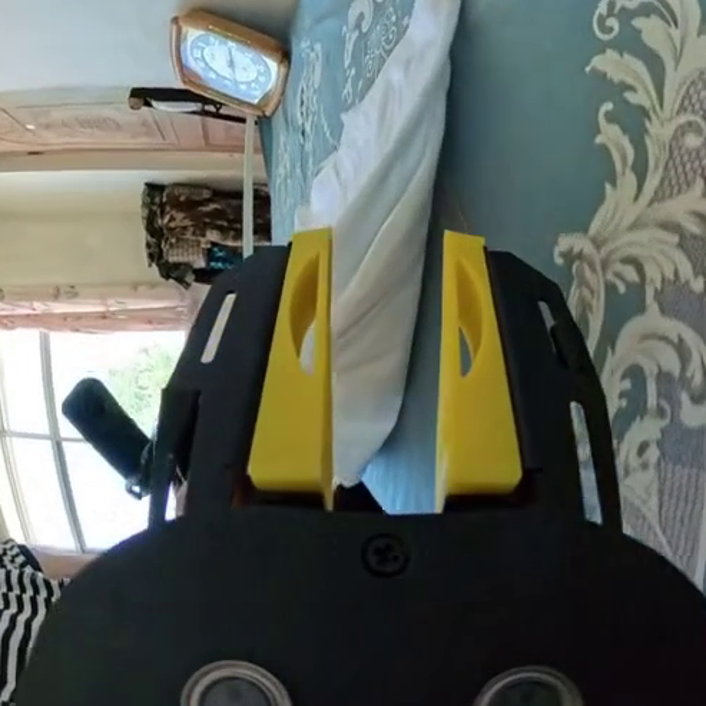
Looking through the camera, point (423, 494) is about 37 centimetres away.
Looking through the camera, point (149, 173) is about 232 centimetres away.
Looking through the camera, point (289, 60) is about 92 centimetres away.
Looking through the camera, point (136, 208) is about 305 centimetres away.
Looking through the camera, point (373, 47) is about 38 centimetres away.
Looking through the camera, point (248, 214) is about 135 centimetres away.
